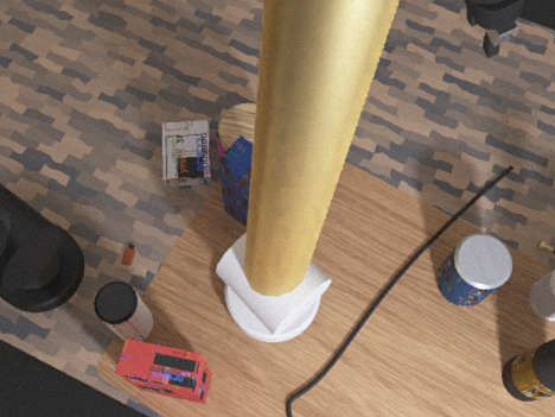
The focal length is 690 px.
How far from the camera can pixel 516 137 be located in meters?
1.070

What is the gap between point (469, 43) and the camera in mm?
1129

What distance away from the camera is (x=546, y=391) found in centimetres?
83.7

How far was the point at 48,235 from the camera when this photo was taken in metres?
0.821

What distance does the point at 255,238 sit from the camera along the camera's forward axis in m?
0.690

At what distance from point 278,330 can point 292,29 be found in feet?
1.774

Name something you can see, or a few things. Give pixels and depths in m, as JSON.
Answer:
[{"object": "box", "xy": [186, 153], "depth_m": 1.021}, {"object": "can", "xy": [123, 310], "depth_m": 0.829}]

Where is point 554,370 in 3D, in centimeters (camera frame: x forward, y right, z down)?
(79.2, 31.3, 18.2)

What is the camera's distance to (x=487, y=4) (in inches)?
23.95

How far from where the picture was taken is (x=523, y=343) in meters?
0.958

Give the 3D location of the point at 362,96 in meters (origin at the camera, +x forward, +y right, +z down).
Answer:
(0.450, 0.055, -0.073)

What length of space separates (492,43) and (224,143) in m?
0.398

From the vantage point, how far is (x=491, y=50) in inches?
28.26
